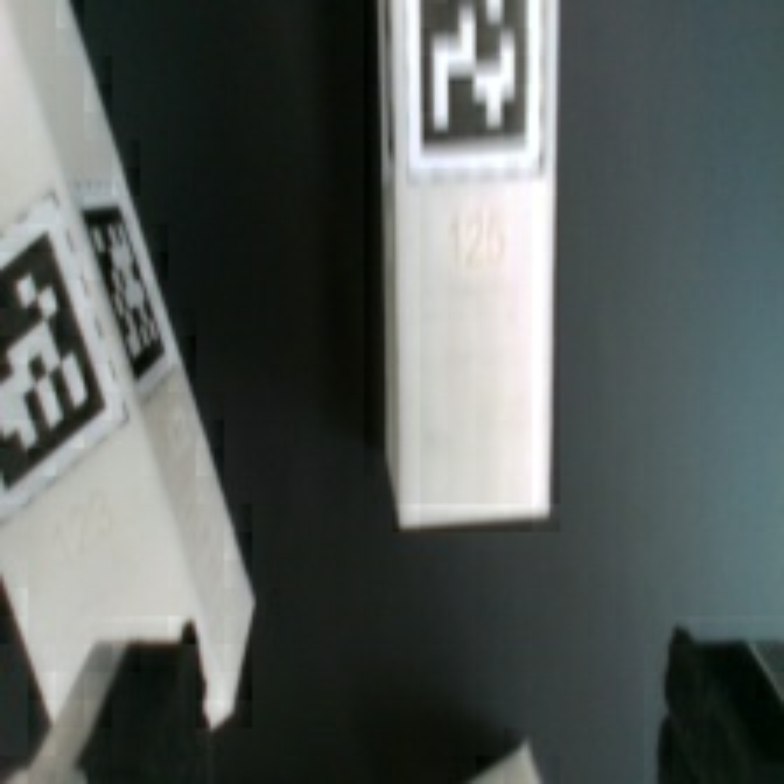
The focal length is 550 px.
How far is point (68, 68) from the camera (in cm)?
10.9
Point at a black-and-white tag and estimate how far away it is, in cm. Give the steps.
Pixel: (474, 78)
Endpoints: (407, 87), (540, 87)
Size in the image = 540 − 407 = 133 px
Actual size ≈ 2.4 cm
Distance from the camera = focal length × actual size / size in the image = 550 × 2.4 / 133 = 9.9 cm
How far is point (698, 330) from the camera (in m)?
0.144
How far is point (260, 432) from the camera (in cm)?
13.3
